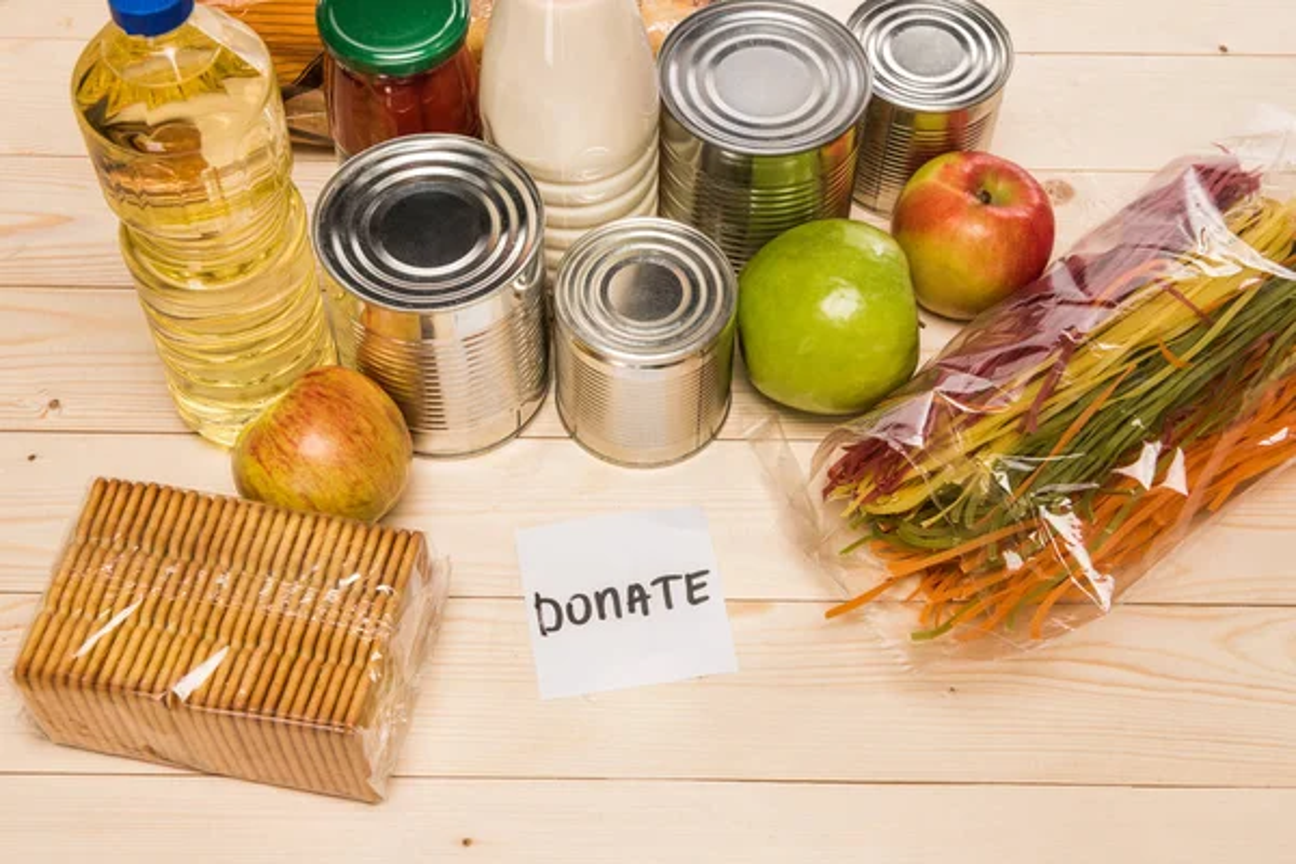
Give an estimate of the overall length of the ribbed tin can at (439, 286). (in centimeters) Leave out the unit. 12.9
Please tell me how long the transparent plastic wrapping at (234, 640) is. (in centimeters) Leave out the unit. 14.7
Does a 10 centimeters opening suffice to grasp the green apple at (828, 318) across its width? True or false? True.
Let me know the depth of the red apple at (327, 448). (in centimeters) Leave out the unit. 92.1
